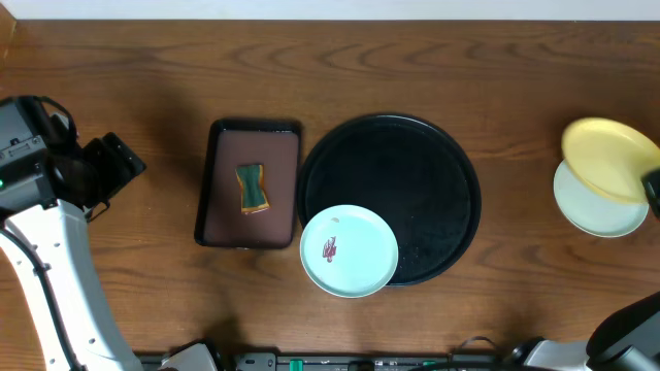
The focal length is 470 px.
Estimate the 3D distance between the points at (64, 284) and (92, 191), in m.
0.185
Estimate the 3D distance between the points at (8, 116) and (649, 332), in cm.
65.6
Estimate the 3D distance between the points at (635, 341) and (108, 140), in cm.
65.1
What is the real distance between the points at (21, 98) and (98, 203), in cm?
16.5
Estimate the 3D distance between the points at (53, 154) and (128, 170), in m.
0.147
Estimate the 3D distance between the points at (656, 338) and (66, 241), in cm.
54.0
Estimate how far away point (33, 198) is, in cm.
42.9
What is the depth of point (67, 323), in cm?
39.6
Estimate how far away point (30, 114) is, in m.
0.507
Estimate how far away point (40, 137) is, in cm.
49.0
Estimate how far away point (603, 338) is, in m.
0.475
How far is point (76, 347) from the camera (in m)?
0.391
